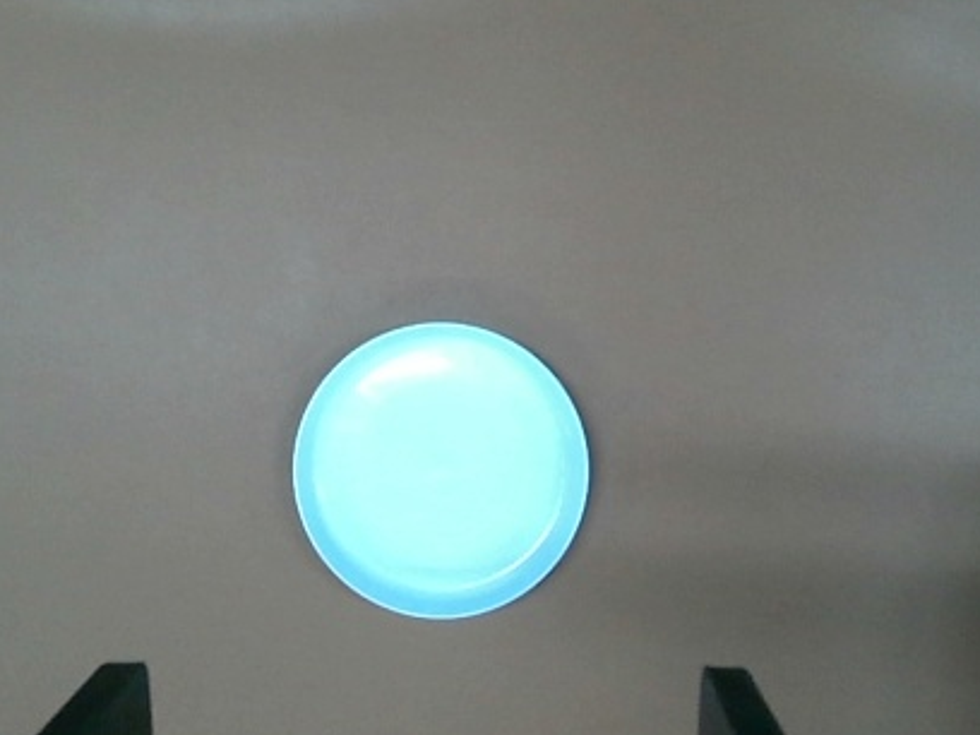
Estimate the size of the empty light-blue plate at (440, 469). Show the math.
Real size ≈ 18.6 cm
Opposite edges: (441, 323), (441, 618)
Size in the image = 618 − 323 = 295 px
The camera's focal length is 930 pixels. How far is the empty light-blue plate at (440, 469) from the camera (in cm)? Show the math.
Distance from the camera = focal length × real size ÷ size in the image = 930 × 18.6 ÷ 295 = 58.6 cm
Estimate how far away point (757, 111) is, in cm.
59.8
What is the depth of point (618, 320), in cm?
59.9
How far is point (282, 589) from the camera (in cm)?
60.4
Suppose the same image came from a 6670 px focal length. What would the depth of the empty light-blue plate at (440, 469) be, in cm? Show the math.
Distance from the camera = focal length × real size ÷ size in the image = 6670 × 18.6 ÷ 295 = 420.5 cm
